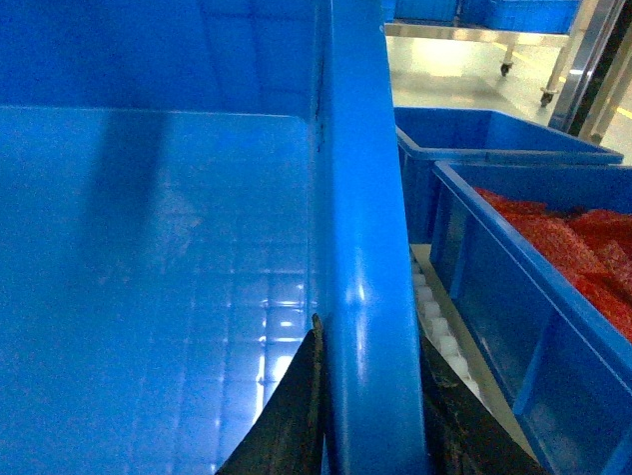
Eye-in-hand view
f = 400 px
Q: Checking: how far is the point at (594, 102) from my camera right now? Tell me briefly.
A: The range from the camera to the point at (594, 102) is 838 mm.
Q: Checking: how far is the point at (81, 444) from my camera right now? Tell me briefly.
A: The range from the camera to the point at (81, 444) is 215 mm.
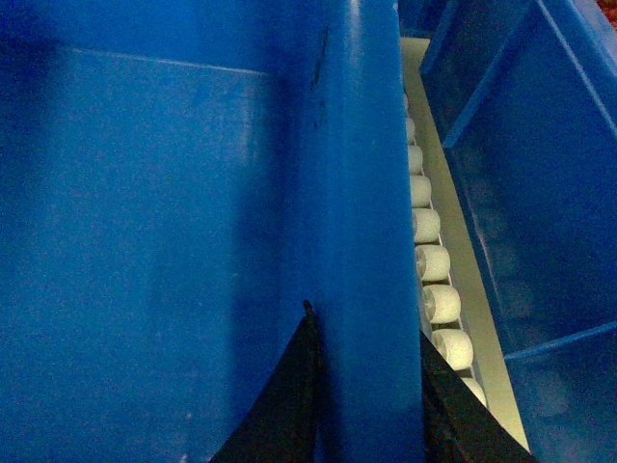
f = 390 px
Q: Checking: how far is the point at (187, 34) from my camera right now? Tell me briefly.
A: The range from the camera to the point at (187, 34) is 250 mm.
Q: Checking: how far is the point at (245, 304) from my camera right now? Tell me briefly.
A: The range from the camera to the point at (245, 304) is 227 mm.
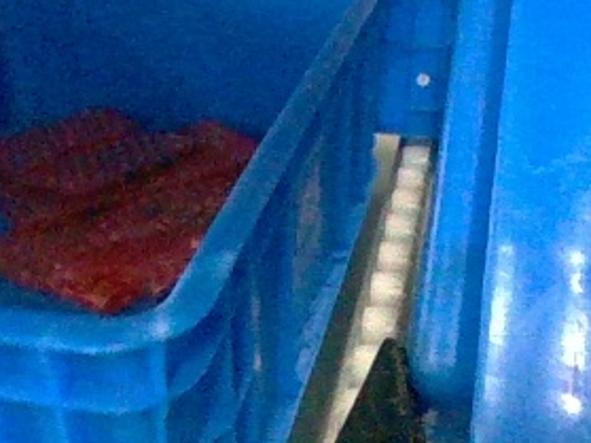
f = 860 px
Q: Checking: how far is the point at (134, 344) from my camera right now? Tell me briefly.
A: The range from the camera to the point at (134, 344) is 252 mm.
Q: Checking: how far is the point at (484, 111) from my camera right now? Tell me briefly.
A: The range from the camera to the point at (484, 111) is 91 mm.
